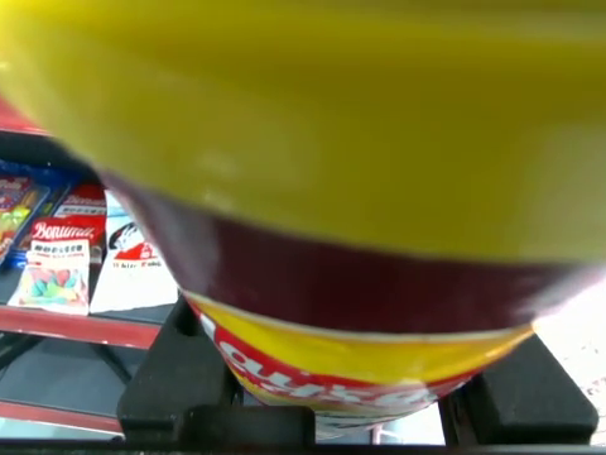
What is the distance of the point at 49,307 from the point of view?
64.3cm

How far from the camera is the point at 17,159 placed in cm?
80.0

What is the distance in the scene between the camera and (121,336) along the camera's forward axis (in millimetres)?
651

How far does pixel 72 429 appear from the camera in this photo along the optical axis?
93.2 centimetres

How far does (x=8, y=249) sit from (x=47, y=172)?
182 mm

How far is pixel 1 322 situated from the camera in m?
0.657

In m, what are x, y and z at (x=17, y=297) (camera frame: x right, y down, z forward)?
(-0.458, 0.112, 0.649)

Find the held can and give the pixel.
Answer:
(350,253)

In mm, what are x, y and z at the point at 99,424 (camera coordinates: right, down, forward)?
(-459, 442, 913)

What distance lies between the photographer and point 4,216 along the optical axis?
0.716 metres

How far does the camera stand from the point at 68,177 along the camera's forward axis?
0.802 metres

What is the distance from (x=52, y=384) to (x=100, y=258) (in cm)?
48.3

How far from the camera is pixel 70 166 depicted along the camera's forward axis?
797 mm
